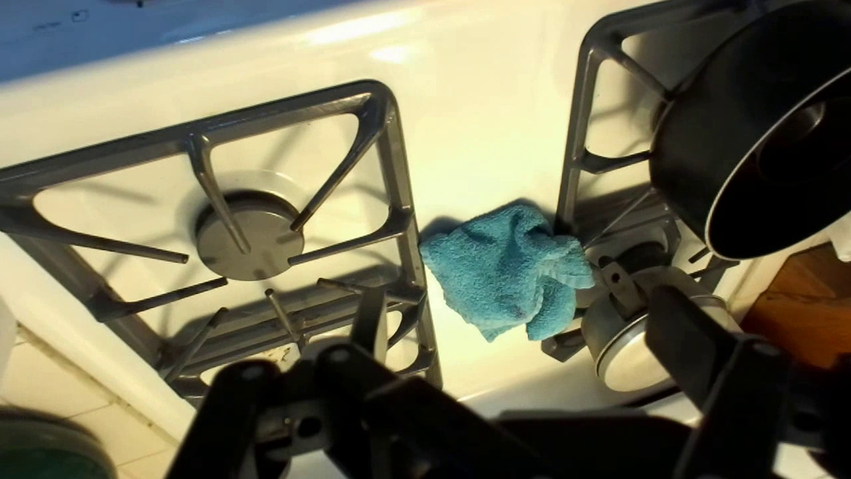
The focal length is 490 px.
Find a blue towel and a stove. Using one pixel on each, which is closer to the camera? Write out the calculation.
Blue towel: at (498, 267), depth ≈ 46.5 cm
Stove: at (478, 112), depth ≈ 36.2 cm
Depths: 36.2 < 46.5
Answer: stove
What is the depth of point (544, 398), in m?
0.704
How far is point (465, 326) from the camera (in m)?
0.568
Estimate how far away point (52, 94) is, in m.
0.266
